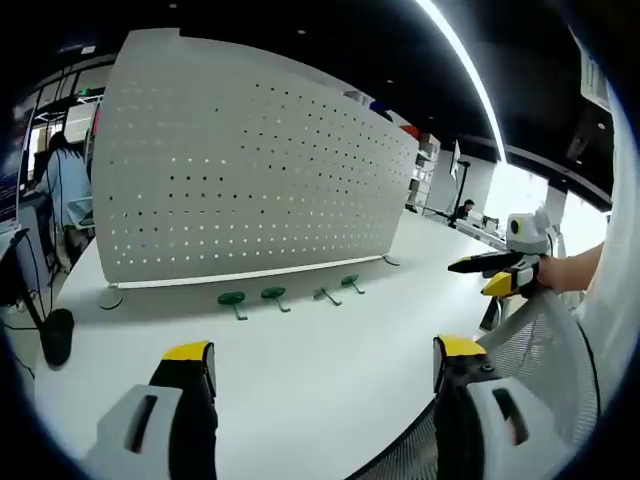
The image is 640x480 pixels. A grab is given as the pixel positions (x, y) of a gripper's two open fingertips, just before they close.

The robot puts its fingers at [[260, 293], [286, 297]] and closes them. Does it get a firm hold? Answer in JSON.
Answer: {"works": false, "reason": "slips"}

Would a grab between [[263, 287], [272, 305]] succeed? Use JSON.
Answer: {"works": true}

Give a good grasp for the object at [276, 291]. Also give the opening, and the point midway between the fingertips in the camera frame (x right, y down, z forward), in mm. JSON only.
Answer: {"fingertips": [[255, 298], [288, 292]], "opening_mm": 62, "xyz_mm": [-84, 86, 343]}

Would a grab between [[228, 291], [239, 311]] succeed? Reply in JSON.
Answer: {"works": true}

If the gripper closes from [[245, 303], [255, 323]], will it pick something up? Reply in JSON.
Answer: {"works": false, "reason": "misses"}

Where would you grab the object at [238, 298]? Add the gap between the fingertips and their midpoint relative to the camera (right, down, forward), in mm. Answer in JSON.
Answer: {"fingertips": [[214, 301], [248, 300]], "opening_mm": 55, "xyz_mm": [-142, 89, 301]}

